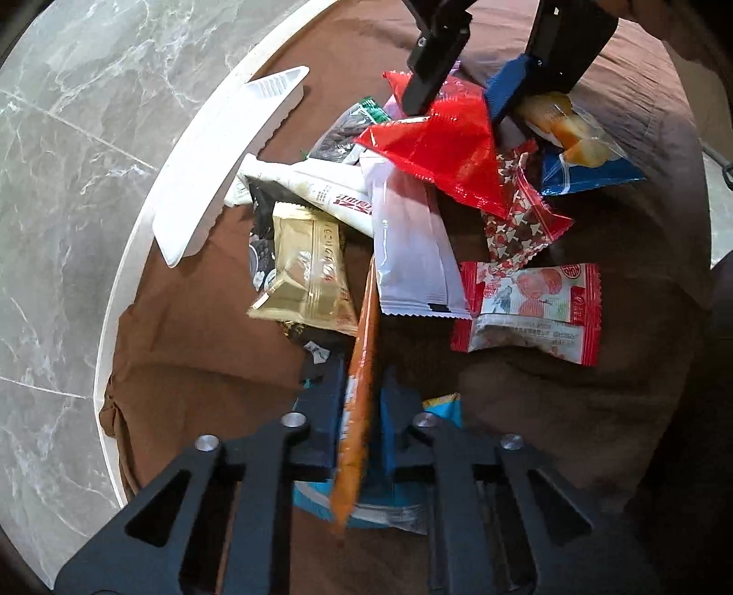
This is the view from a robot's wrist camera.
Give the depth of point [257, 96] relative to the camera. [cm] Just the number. 33.4
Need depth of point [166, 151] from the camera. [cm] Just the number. 31.9
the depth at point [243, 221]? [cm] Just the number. 23.8
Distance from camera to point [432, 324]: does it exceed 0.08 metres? yes
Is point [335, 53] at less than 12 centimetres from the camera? no
